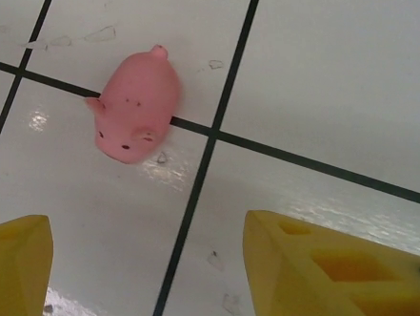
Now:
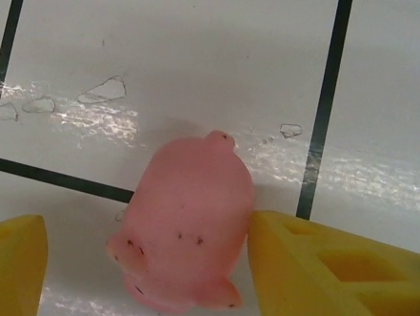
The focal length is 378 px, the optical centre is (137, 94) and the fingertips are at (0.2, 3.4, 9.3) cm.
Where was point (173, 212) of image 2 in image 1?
[125, 86]
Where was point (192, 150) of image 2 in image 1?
[142, 56]
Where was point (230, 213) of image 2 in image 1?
[159, 89]
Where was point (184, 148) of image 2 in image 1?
[138, 55]
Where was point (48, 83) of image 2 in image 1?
[68, 28]
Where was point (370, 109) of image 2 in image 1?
[268, 54]
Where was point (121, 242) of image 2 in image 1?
[93, 102]
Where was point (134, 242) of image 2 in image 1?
[100, 100]
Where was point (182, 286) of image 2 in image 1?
[124, 127]
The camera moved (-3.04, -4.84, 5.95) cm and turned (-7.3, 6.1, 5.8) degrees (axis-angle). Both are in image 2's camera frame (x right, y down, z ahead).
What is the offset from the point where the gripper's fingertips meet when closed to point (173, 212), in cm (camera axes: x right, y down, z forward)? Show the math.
In image 1: (125, 86)
Lens distortion: small
With the camera's turn undone = (125, 86) rotated by (7.3, -6.1, -5.8) degrees = (81, 41)
Parallax in y = 41 - 212 = -171 px
Pixels from centre = 41 - 94 = -53 px
Depth = (focal length * move down - pixels from centre * move ahead) / parallax = (378 * (-4.84) - (-53) * 5.95) / (-171) = (-1829.52 - (-315.35)) / (-171) = -1514.17 / (-171) = 8.9 cm
Right of the camera = (x - centre x) * depth / focal length = (173 - 137) * 8.9 / 378 = 0.8 cm
Down from the camera = (y - centre y) * depth / focal length = (212 - 94) * 8.9 / 378 = 2.8 cm
Offset = (right, down, depth) - fingertips = (0.8, 2.8, 8.9) - (0.2, 3.4, 9.3) = (0.6, -0.6, -0.4) cm
Would closing now pinch that exact spot? yes
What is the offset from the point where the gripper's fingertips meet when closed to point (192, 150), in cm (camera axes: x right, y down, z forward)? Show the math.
In image 1: (142, 56)
Lens distortion: small
With the camera's turn undone = (142, 56) rotated by (7.3, -6.1, -5.8) degrees = (95, 8)
Parallax in y = 8 - 150 = -142 px
Pixels from centre = 8 - 94 = -86 px
Depth = (focal length * move down - pixels from centre * move ahead) / parallax = (378 * (-4.84) - (-86) * 5.95) / (-142) = (-1829.52 - (-511.7)) / (-142) = -1317.82 / (-142) = 9.3 cm
Right of the camera = (x - centre x) * depth / focal length = (192 - 137) * 9.3 / 378 = 1.4 cm
Down from the camera = (y - centre y) * depth / focal length = (150 - 94) * 9.3 / 378 = 1.4 cm
Offset = (right, down, depth) - fingertips = (1.4, 1.4, 9.3) - (0.2, 3.4, 9.3) = (1.2, -2.0, 0.0) cm
Would closing now pinch that exact spot? no
